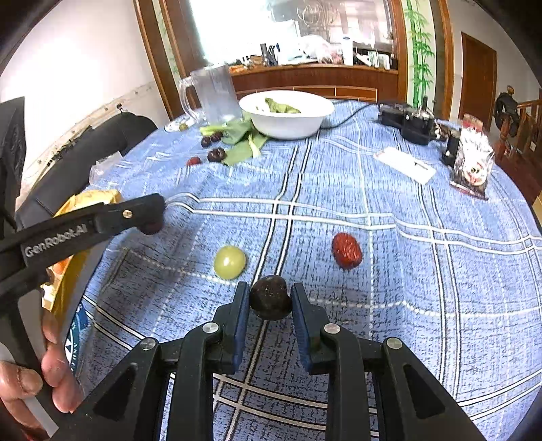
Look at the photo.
Q: Which way, right or left in the camera view, would the red date need to slide to close the horizontal gap with the green grape located at x=229, y=262?
1) left
2) right
A: 1)
Q: If this image were projected onto a thin screen and watched from behind the screen, would the red date appear to the left or right of the green grape located at x=229, y=262?
1) right
2) left
A: 2)
